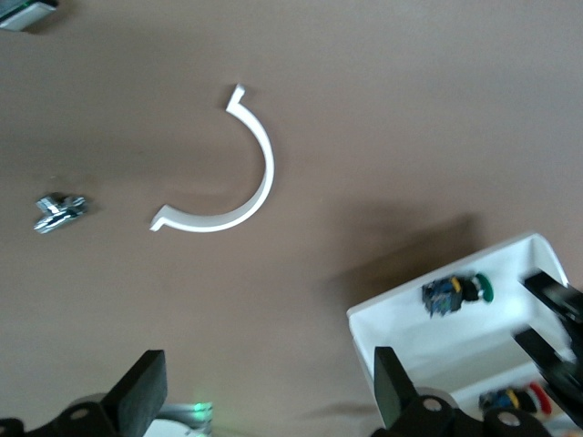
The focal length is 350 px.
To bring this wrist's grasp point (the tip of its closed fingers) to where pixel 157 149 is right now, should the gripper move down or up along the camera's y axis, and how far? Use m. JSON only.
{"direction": "up", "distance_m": 0.142}

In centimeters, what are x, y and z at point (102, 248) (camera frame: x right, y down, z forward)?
(-24.0, 3.2, 44.0)

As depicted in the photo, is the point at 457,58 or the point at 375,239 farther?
the point at 375,239

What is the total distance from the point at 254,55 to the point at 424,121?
0.680 feet

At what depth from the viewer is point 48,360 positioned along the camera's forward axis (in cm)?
52.4

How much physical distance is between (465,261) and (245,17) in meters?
0.369

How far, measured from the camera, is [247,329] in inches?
21.53

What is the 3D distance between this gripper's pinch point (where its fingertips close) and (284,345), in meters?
0.437

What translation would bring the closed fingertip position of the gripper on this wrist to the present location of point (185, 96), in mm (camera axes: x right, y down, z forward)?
(-102, -193, 198)

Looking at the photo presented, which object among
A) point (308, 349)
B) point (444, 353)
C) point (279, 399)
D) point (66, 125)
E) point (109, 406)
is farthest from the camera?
point (279, 399)

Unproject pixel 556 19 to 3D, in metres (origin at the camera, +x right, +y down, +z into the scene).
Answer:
(0.279, -0.217, 0.375)

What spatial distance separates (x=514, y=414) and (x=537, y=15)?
0.433 metres

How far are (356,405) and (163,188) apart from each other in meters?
0.570

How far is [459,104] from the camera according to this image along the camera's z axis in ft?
1.339

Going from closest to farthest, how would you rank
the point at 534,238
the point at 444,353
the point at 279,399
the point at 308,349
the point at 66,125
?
1. the point at 66,125
2. the point at 534,238
3. the point at 444,353
4. the point at 308,349
5. the point at 279,399

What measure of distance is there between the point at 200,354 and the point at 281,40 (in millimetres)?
467

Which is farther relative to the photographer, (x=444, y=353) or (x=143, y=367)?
(x=444, y=353)

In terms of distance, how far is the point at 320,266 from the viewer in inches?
19.82

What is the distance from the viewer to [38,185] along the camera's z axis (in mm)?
388

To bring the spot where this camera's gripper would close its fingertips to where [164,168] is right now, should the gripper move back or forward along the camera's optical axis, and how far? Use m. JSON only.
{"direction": "forward", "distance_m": 0.235}

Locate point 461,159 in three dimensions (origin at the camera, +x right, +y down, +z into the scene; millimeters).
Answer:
(212, -80, 446)

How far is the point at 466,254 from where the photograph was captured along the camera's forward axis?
53.1cm

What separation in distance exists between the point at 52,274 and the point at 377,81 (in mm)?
462

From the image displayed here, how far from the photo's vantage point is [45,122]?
357mm

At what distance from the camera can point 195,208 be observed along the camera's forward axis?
1.412ft

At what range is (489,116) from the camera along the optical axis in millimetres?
421

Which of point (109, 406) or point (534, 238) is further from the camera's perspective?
point (534, 238)
